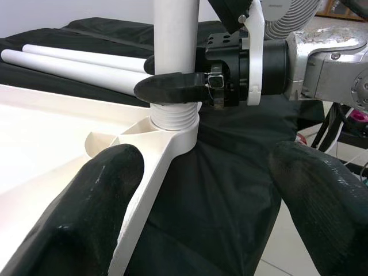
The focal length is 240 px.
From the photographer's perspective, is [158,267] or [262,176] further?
[262,176]

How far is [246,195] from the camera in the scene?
239 mm

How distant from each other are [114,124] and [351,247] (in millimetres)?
272

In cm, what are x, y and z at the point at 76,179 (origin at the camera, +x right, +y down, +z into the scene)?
(-3.3, 1.3, 6.8)

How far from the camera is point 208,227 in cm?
20.8

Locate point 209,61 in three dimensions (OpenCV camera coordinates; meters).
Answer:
(0.021, -0.070, 0.214)

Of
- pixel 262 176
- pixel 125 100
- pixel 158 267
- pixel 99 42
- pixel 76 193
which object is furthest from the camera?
pixel 99 42

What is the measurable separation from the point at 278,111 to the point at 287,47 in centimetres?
19.3

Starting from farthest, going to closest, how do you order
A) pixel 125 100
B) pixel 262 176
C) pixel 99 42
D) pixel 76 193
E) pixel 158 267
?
pixel 99 42
pixel 125 100
pixel 262 176
pixel 158 267
pixel 76 193

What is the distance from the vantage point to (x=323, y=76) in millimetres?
186

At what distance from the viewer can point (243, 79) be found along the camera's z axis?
20.4cm

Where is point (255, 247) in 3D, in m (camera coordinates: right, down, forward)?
(0.058, 0.095, 0.198)

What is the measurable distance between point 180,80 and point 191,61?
25 millimetres

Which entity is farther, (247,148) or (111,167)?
(247,148)

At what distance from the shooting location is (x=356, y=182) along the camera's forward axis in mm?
64

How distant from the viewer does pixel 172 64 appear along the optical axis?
0.22 metres

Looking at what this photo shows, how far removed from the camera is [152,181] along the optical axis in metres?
0.20

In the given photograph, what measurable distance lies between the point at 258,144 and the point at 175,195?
139mm

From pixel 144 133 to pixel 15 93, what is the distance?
22.1cm

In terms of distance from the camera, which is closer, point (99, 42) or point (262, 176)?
point (262, 176)

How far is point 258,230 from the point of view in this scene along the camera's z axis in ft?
0.69

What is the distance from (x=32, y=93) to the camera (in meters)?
0.31

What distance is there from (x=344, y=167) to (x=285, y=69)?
0.15 meters
